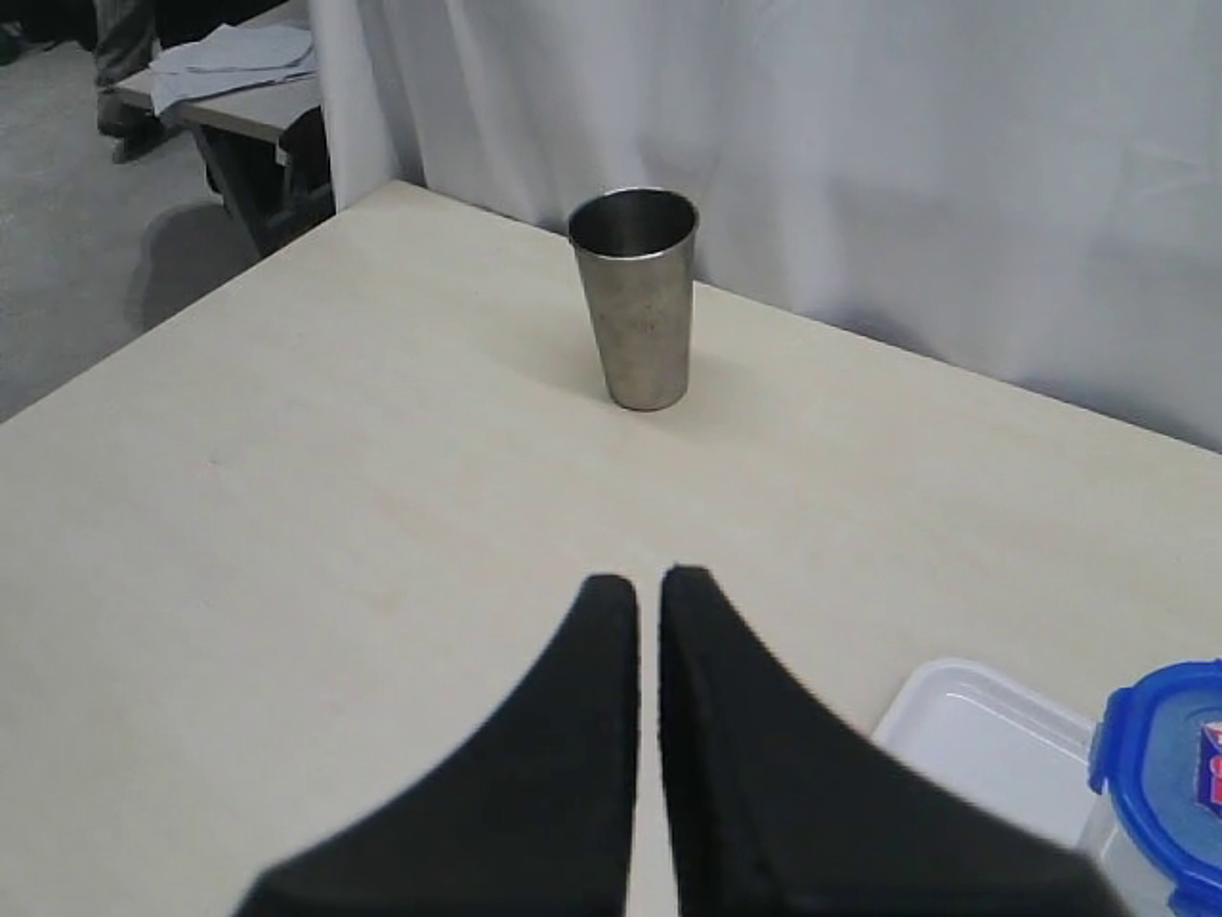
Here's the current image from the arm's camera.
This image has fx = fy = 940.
From the camera's view, which side of the lid @ (1156, 753) should you push, left or right, to slide it away from the cup @ (634, 234)?
left
Suppose a tracker confused the two and placed the lid @ (1156, 753) at the cup @ (634, 234)'s location. In the image, is its error toward the right or left?
left
